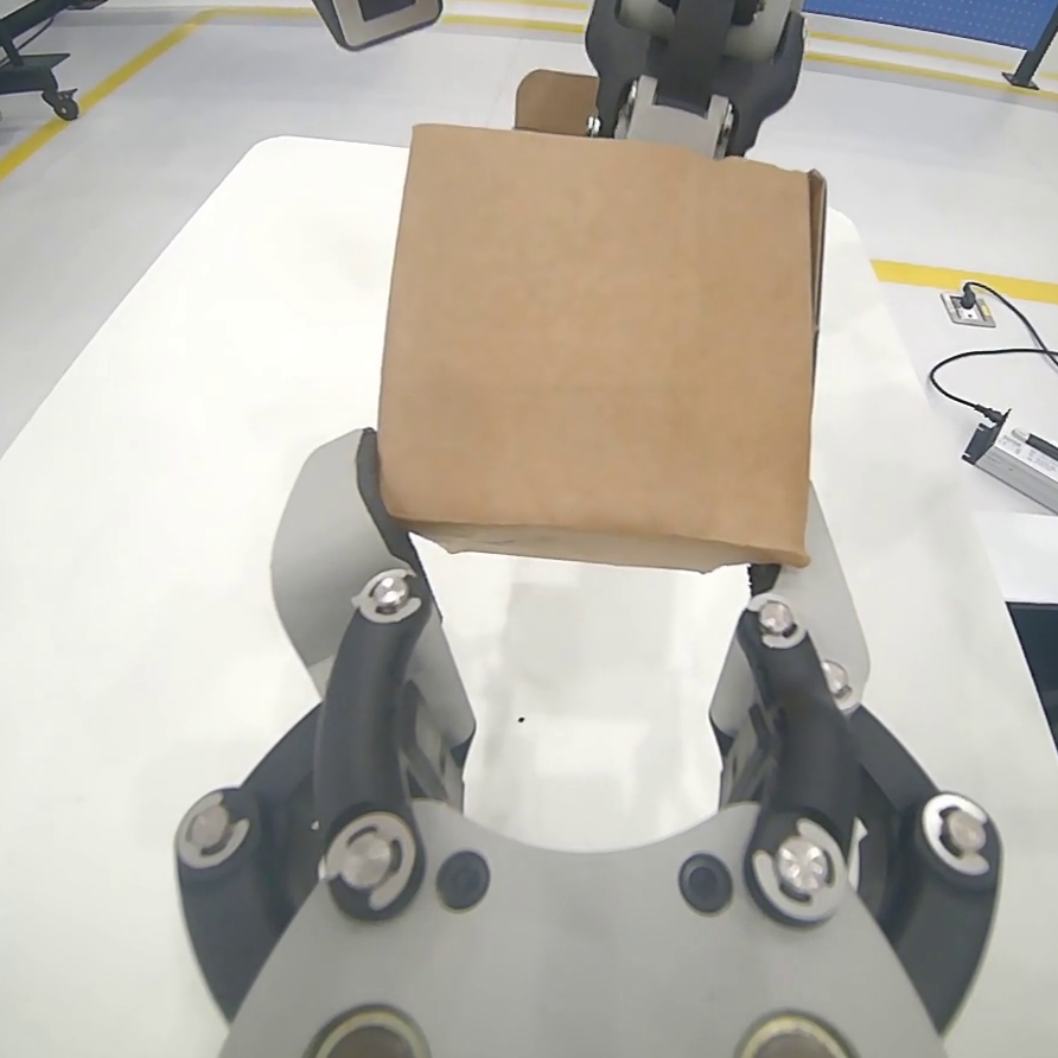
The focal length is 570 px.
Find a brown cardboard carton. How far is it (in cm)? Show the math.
Pixel: (599, 344)
Opposite edges: (386, 332), (812, 369)
Size in the image = √((812 − 386)² + (369 − 332)²) = 428 px
True size ≈ 7.7 cm
Distance from the camera = focal length × true size / size in the image = 570 × 7.7 / 428 = 10.3 cm
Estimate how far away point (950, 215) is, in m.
1.74
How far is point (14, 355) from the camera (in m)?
1.17
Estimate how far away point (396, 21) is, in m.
0.16
